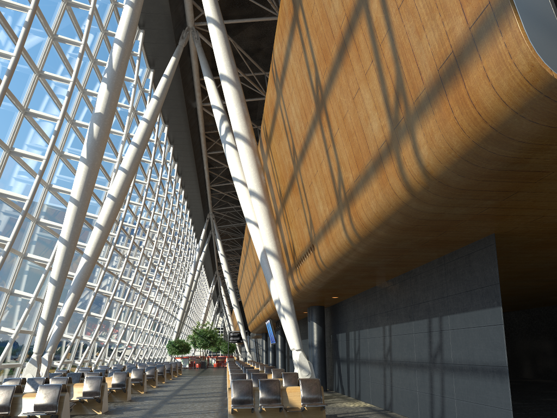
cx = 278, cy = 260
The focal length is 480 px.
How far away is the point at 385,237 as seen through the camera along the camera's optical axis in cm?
717

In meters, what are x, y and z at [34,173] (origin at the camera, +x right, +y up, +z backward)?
(-6.94, 2.48, -13.64)

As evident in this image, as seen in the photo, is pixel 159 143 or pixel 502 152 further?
pixel 159 143

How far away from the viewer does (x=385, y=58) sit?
522 cm

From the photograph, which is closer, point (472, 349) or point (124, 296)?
point (472, 349)

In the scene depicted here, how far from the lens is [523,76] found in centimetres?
336

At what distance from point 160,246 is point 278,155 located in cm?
2471

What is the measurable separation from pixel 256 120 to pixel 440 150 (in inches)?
1187

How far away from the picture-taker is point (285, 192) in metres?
12.3

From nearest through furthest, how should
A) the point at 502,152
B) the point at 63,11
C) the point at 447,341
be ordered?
1. the point at 502,152
2. the point at 447,341
3. the point at 63,11

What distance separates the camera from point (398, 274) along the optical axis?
34.6 ft

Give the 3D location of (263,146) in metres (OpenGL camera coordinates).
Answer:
(-0.43, 3.27, -13.73)

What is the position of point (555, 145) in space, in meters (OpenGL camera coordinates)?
(2.28, 0.96, -3.95)

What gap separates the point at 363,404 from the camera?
41.7 feet

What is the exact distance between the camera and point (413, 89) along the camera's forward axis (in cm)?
480

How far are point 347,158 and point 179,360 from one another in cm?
4040

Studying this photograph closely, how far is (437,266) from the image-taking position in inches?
344

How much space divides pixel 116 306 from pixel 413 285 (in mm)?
20865

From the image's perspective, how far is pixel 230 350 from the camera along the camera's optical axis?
54608mm

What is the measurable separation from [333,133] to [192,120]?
2127cm

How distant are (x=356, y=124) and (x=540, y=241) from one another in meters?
3.55

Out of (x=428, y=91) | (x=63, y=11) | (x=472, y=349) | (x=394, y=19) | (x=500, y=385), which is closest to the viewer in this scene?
(x=428, y=91)

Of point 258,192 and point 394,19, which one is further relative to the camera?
point 258,192
